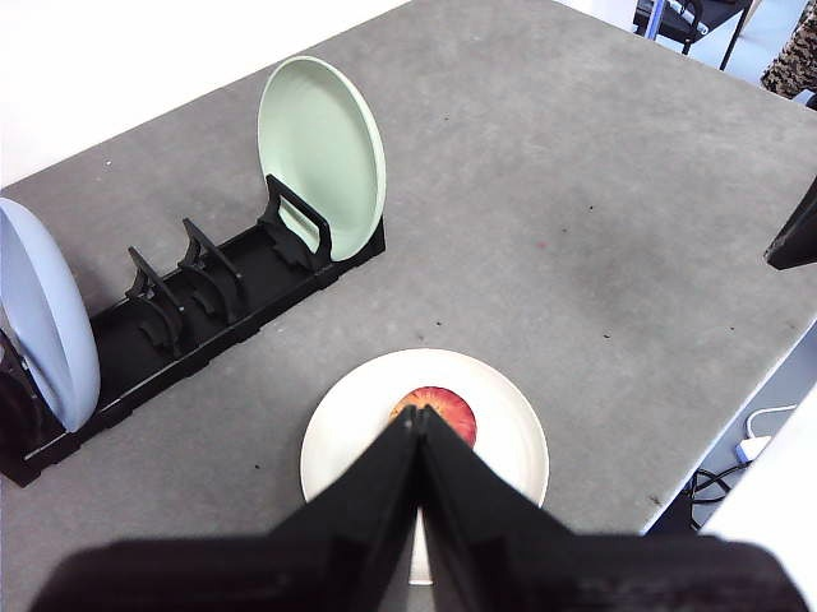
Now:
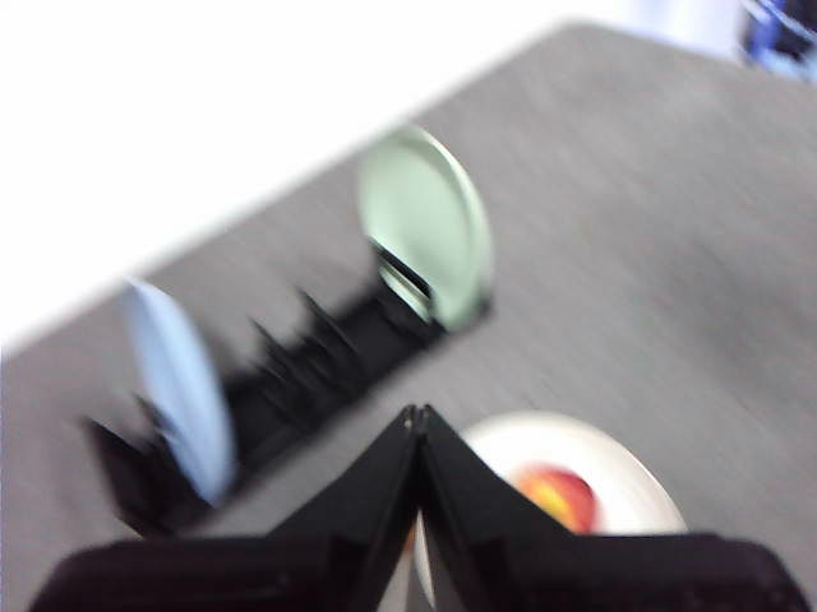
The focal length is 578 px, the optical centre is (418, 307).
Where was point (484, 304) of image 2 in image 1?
[379, 242]
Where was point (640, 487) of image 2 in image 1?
[517, 415]
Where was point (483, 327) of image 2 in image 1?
[376, 265]
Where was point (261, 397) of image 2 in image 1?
[137, 329]
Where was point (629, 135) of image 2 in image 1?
[526, 90]
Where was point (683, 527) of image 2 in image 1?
[553, 450]
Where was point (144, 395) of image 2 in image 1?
[3, 324]
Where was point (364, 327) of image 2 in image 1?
[254, 260]
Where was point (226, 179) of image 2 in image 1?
[99, 93]
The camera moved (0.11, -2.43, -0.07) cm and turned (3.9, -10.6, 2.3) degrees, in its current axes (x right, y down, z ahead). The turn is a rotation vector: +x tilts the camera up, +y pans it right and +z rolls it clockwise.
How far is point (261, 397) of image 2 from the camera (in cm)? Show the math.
Match in image 1: (137, 329)
Lens distortion: small
Without the rotation = (137, 329) rotated by (-3.9, 10.6, -2.3) degrees = (260, 374)
Shift in y = 374 - 397 = -23 px
Pixels from centre = 374 - 307 = 67 px
Depth = (focal length * move down - pixels from centre * move ahead) / shift = (578 * (-2.43) - 67 * (-0.07)) / (-23) = (-1404.54 - (-4.69)) / (-23) = -1399.85 / (-23) = 60.9 cm
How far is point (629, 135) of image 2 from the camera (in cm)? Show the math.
Match in image 1: (526, 90)
Lens distortion: small
Without the rotation = (526, 90) rotated by (-3.9, 10.6, -2.3) degrees = (629, 118)
Shift in y = 118 - 135 = -17 px
Pixels from centre = 118 - 307 = -189 px
Depth = (focal length * move down - pixels from centre * move ahead) / shift = (578 * (-2.43) - (-189) * (-0.07)) / (-17) = (-1404.54 - 13.23) / (-17) = -1417.77 / (-17) = 83.4 cm
